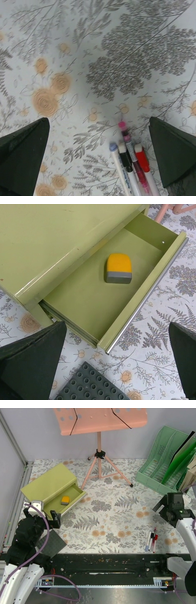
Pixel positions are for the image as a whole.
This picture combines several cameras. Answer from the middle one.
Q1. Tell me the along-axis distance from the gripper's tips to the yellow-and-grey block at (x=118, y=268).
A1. 6.2 inches

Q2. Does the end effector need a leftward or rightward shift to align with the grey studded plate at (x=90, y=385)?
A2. left

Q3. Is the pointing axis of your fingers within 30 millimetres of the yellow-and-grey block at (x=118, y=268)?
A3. no

